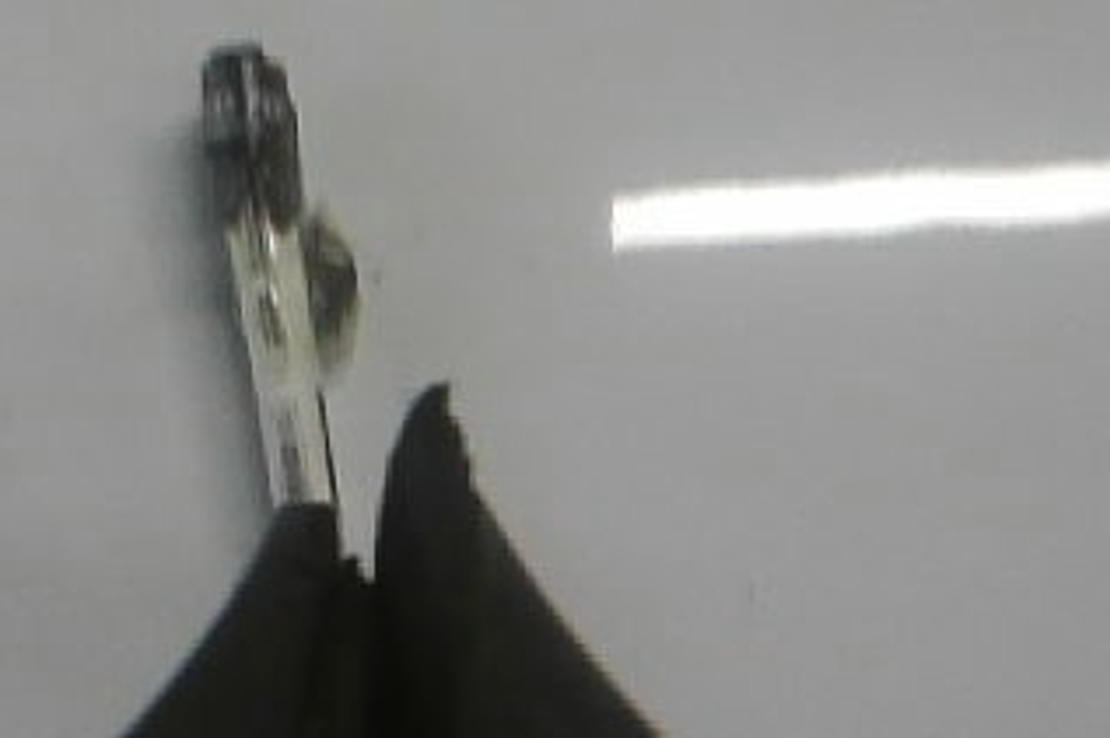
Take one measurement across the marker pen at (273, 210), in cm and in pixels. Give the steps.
True span: about 10.1 cm
Opposite edges: (238, 47), (335, 491)
Span in pixels = sqrt((335 - 238)^2 + (491 - 47)^2) = 454 px
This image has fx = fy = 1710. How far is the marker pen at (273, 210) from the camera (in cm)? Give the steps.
Depth = focal length * true span / span in pixels = 1710 * 10.1 / 454 = 38.0 cm
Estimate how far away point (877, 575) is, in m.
0.392
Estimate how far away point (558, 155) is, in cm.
40.0
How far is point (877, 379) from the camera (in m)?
0.393
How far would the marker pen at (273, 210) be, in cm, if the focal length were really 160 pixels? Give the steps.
Depth = focal length * true span / span in pixels = 160 * 10.1 / 454 = 3.6 cm
